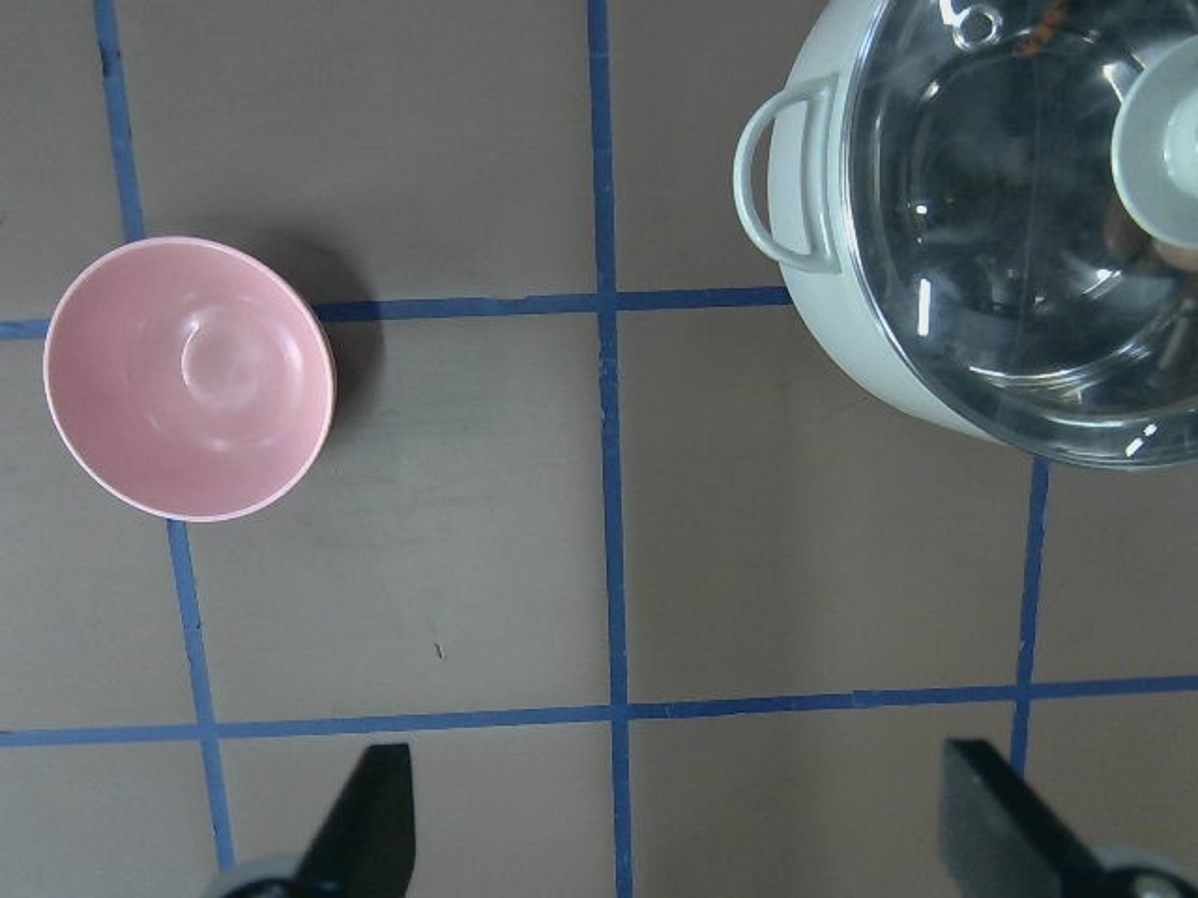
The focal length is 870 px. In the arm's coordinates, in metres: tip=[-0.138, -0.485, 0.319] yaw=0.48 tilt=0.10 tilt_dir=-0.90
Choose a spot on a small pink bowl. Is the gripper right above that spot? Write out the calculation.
Small pink bowl: pixel (189, 363)
Going straight down, the gripper lands at: (615, 440)
Error right in the picture ≈ -0.221 m
Error up in the picture ≈ 0.045 m
Picture right, in the arm's axes = (cos(yaw), sin(yaw)) = (cos(0.48), sin(0.48)) = (0.887, 0.462)
Picture up, in the arm's axes = (-sin(yaw), cos(yaw)) = (-0.462, 0.887)
Move = error right × picture right + error up × picture up = -0.221 × (0.887, 0.462) + 0.045 × (-0.462, 0.887) = (-0.217, -0.062) m
Goal = tip + move = (-0.138, -0.485) + (-0.217, -0.062) = (-0.355, -0.547) m
Distance to move = √((-0.217)² + (-0.062)²) = 0.226 m
Lined up (within 0.02 m)? 0.226 ≥ 0.02, so no
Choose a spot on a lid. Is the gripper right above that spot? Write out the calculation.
Lid: pixel (1030, 298)
Going straight down, the gripper lands at: (615, 440)
Error right in the picture ≈ 0.199 m
Error up in the picture ≈ 0.077 m
Picture right, in the arm's axes = (cos(yaw), sin(yaw)) = (cos(0.48), sin(0.48)) = (0.887, 0.462)
Picture up, in the arm's axes = (-sin(yaw), cos(yaw)) = (-0.462, 0.887)
Move = error right × picture right + error up × picture up = 0.199 × (0.887, 0.462) + 0.077 × (-0.462, 0.887) = (0.141, 0.160) m
Goal = tip + move = (-0.138, -0.485) + (0.141, 0.160) = (0.003, -0.325) m
Distance to move = √(0.141² + 0.160²) = 0.213 m
Lined up (within 0.02 m)? 0.213 ≥ 0.02, so no
